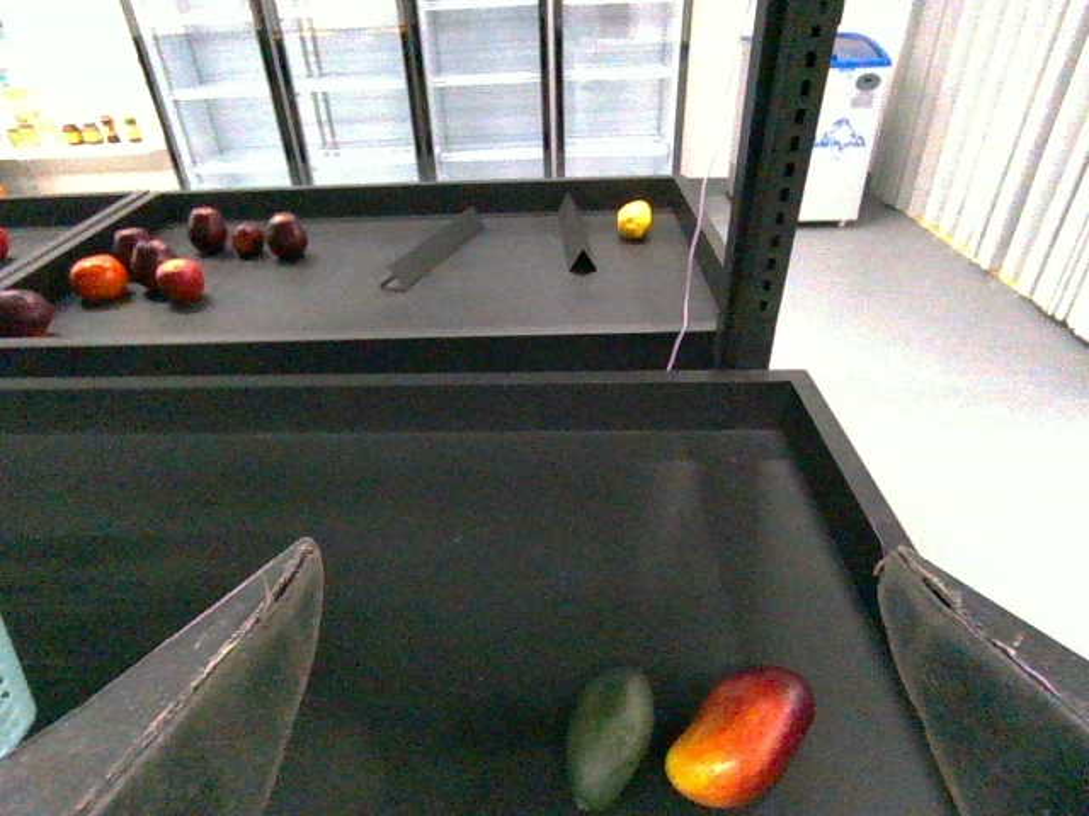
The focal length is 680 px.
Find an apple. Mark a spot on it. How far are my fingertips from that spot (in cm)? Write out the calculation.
Where the fingertips would meet: pixel (598, 568), depth ≈ 10.0 cm
Apple: pixel (179, 276), depth ≈ 113.6 cm
Ahead = object depth - fingertip depth = 113.6 - 10.0 = 103.6 cm
Right of the fingertips ≈ -62.5 cm
Down from the fingertips ≈ -25.9 cm
Straight-line distance = √(ahead² + right² + down²) = √(103.6² + (-62.5)² + (-25.9)²) = 123.7 cm
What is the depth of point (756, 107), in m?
0.67
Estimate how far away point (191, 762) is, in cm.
6.8
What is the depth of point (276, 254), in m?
1.30
